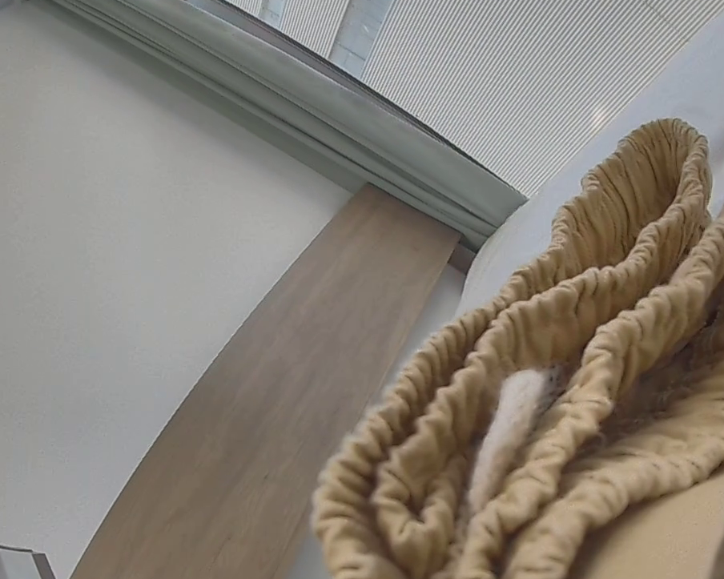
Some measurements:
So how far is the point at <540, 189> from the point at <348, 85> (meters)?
0.725 m.
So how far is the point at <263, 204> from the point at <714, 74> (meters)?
1.280 m.
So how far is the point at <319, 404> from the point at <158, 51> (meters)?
1.417 m.
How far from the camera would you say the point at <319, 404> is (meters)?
1.027 m.
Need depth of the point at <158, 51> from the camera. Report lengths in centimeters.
143.1 cm.
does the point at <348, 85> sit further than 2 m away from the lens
No.
